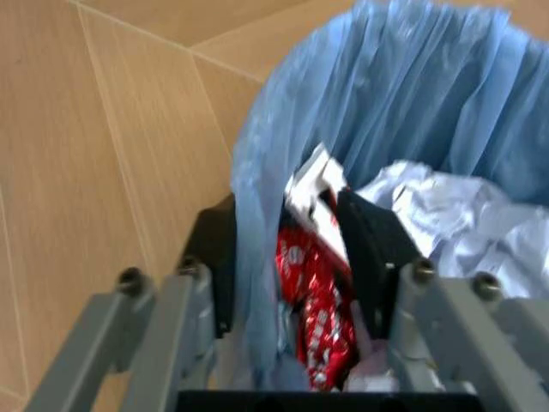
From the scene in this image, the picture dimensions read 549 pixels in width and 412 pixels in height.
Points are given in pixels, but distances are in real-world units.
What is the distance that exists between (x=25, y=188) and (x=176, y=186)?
19.5cm

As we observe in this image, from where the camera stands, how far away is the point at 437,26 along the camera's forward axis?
16.6 cm

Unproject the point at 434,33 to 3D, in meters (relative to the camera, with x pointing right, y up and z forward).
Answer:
(0.098, 0.079, 0.167)

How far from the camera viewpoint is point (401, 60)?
0.571 feet

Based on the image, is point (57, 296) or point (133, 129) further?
point (133, 129)

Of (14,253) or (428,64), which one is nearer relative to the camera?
(428,64)

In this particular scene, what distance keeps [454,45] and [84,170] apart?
0.428 m

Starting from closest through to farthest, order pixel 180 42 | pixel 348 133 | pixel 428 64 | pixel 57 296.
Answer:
pixel 428 64
pixel 348 133
pixel 57 296
pixel 180 42

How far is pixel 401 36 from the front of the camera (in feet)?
0.538

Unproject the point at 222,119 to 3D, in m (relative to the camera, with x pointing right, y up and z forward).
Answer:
(-0.078, 0.103, 0.434)

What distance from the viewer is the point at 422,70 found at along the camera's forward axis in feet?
0.589

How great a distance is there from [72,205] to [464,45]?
1.425 ft

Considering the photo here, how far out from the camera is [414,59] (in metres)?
0.174

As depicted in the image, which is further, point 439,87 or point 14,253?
point 14,253

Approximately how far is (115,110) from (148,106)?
0.159ft

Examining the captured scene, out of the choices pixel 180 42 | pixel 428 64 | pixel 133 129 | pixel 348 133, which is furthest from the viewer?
pixel 180 42

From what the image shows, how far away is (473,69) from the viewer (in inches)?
6.82

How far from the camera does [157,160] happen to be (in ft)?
1.309

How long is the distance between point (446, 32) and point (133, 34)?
0.478 meters

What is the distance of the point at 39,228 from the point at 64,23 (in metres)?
0.284

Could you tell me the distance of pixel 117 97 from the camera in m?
0.425

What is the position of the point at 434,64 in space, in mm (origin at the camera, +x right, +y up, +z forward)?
(103, 69, 177)

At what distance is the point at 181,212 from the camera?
0.382 metres
